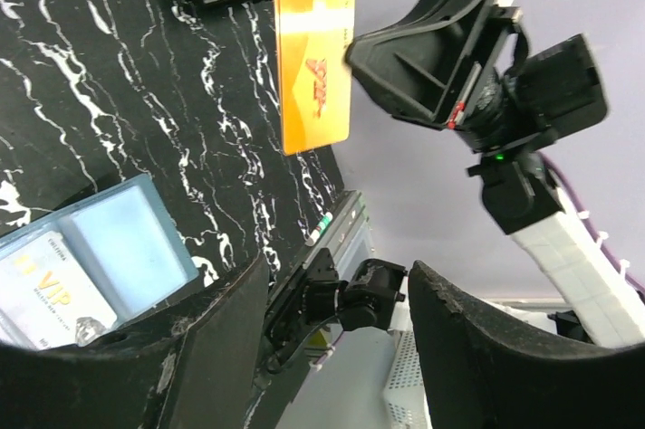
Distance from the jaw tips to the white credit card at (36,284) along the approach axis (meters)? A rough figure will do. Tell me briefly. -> Approximately 0.05m.
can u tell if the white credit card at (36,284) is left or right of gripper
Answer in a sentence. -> I'm going with left.
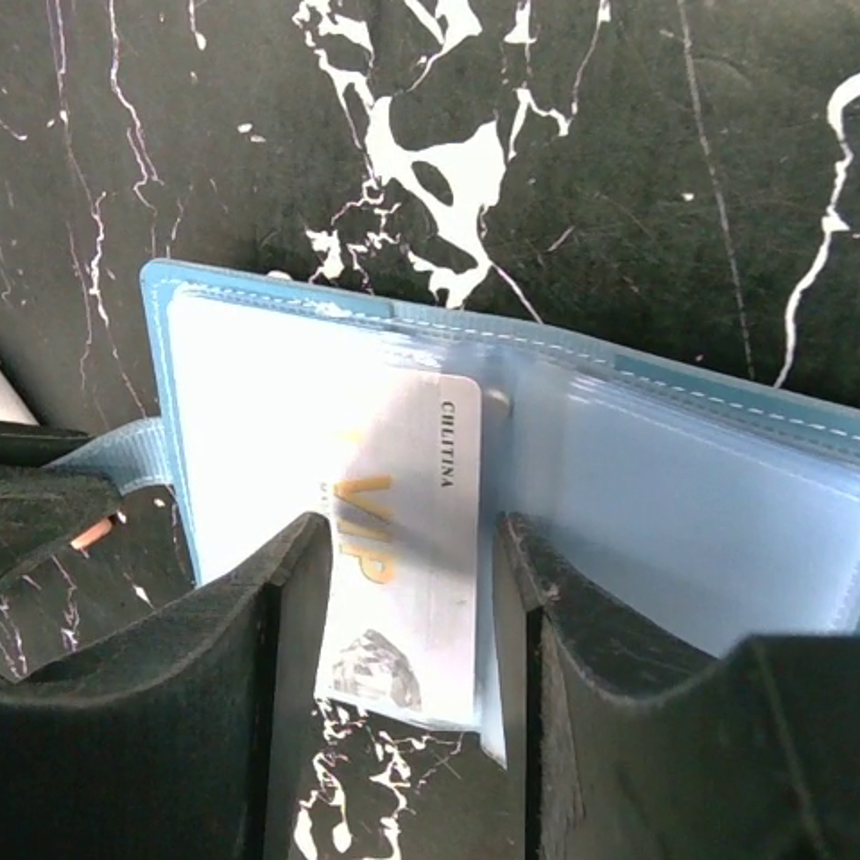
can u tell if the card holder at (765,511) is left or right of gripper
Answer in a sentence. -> I'm going with right.
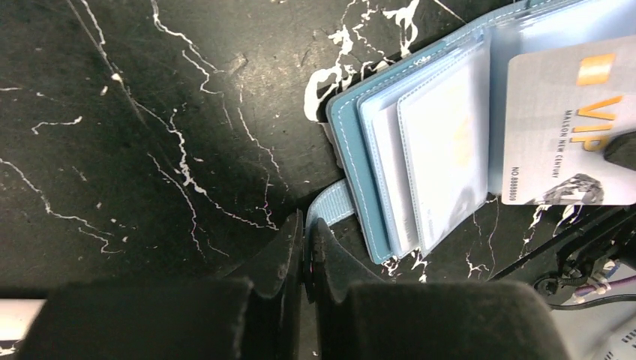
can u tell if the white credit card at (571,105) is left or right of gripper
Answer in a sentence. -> I'm going with right.
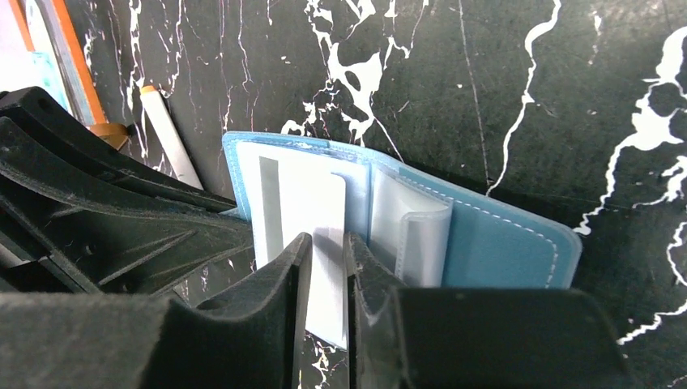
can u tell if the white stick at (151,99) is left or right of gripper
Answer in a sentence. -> I'm going with left.
